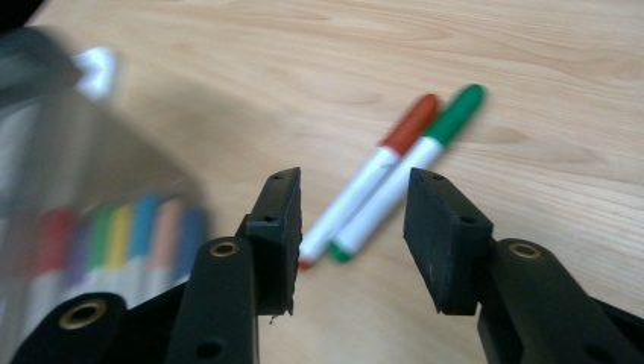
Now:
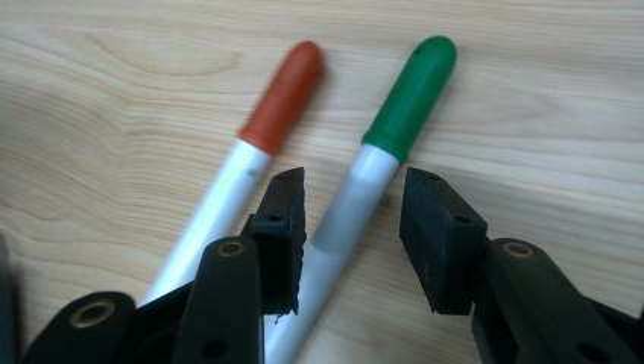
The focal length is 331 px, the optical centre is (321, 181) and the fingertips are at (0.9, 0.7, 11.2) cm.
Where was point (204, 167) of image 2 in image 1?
[349, 163]
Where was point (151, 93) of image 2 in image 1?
[313, 110]
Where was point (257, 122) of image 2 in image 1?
[397, 137]
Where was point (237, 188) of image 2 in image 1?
[373, 178]
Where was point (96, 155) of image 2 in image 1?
[269, 145]
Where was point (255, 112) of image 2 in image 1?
[394, 131]
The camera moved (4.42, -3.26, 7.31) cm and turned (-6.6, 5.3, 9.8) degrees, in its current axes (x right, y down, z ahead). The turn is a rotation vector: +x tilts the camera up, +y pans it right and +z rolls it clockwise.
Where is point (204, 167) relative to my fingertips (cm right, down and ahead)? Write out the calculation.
In image 1: (349, 163)
Lens distortion: small
Corrected for the turn = (349, 163) rotated by (6.6, -5.3, -9.8) degrees = (312, 123)
Parallax in x = 312 - 204 = 108 px
Pixels from centre = 312 - 321 = -9 px
Depth = (focal length · move right - pixels from centre · move ahead) / parallax = (331 · 4.42 - (-9) · 7.31) / 108 = (1463.02 - (-65.79)) / 108 = 1528.81 / 108 = 14.2 cm
Right of the camera = (x - centre x) · depth / focal length = (204 - 321) · 14.2 / 331 = -5.0 cm
Down from the camera = (y - centre y) · depth / focal length = (167 - 181) · 14.2 / 331 = -0.6 cm
From the fingertips = (right, down, depth) - fingertips = (-5.0, -0.6, 14.2) - (0.9, 0.7, 11.2) = (-5.9, -1.3, 3.0) cm
Between the fingers? no
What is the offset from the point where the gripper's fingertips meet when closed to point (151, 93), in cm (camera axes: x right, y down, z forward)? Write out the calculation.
In image 1: (313, 110)
Lens distortion: small
Corrected for the turn = (313, 110) rotated by (6.6, -5.3, -9.8) degrees = (266, 74)
Parallax in x = 266 - 151 = 115 px
Pixels from centre = 266 - 321 = -55 px
Depth = (focal length · move right - pixels from centre · move ahead) / parallax = (331 · 4.42 - (-55) · 7.31) / 115 = (1463.02 - (-402.05)) / 115 = 1865.07 / 115 = 16.2 cm
Right of the camera = (x - centre x) · depth / focal length = (151 - 321) · 16.2 / 331 = -8.3 cm
Down from the camera = (y - centre y) · depth / focal length = (93 - 181) · 16.2 / 331 = -4.3 cm
From the fingertips = (right, down, depth) - fingertips = (-8.3, -4.3, 16.2) - (0.9, 0.7, 11.2) = (-9.2, -5.0, 5.0) cm
Between the fingers? no
